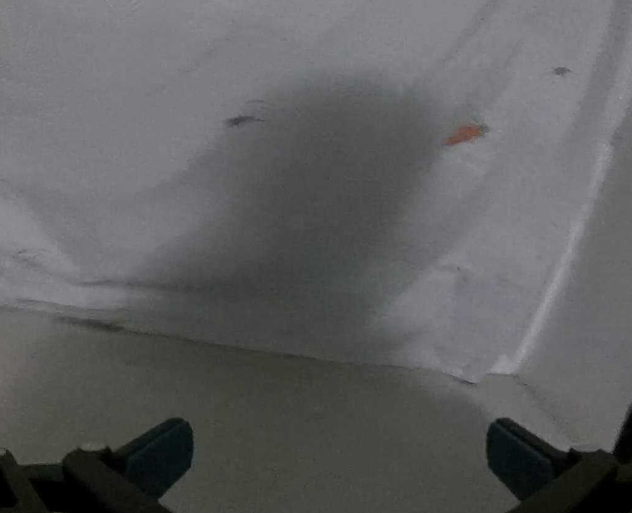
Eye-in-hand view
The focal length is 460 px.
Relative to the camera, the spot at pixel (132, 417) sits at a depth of 43.6 cm.
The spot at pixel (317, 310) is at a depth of 63.2 cm.
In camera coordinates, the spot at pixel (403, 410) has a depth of 57.8 cm.
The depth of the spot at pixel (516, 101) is 57.0 cm.
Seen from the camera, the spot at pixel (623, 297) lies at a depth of 58.3 cm.
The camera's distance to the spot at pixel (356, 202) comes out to 58.7 cm.
